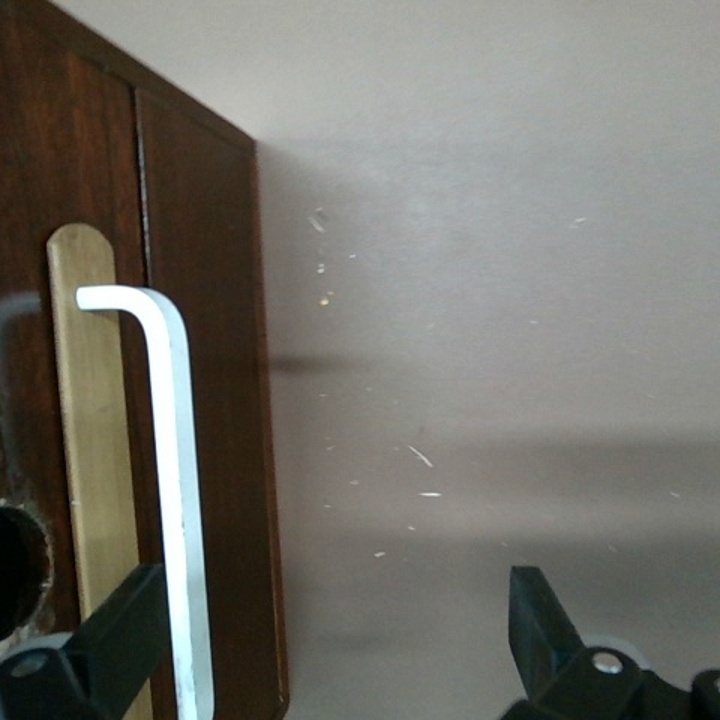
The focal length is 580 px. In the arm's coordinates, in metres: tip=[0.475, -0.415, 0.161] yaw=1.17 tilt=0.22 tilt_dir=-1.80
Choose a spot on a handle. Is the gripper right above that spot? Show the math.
Handle: pixel (179, 480)
Spot straight below the gripper: (423, 440)
Offset right in the picture ≈ -0.053 m
Offset up in the picture ≈ 0.026 m, ignoring height (the point only appears below the landing spot because of the viewpoint)
Picture right, in the arm's axes = (cos(yaw), sin(yaw)) = (cos(1.17), sin(1.17)) = (0.390, 0.921)
Picture up, in the arm's axes = (-sin(yaw), cos(yaw)) = (-0.921, 0.390)
Move = offset right × picture right + offset up × picture up = -0.053 × (0.390, 0.921) + 0.026 × (-0.921, 0.390) = (-0.045, -0.039) m
Goal = tip + move = (0.475, -0.415) + (-0.045, -0.039) = (0.430, -0.454) m
Distance to move = √((-0.045)² + (-0.039)²) = 0.060 m
Lined up (within 0.02 m)? 0.060 ≥ 0.02, so no
